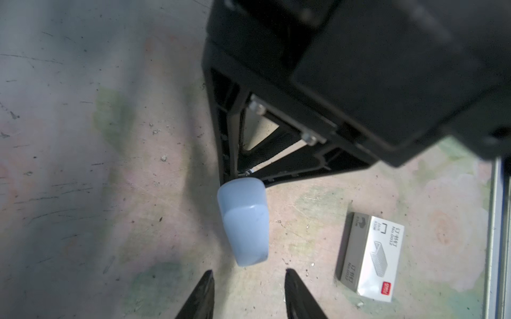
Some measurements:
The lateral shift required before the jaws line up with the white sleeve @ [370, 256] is four inches right.
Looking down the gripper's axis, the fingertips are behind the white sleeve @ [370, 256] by one inch.
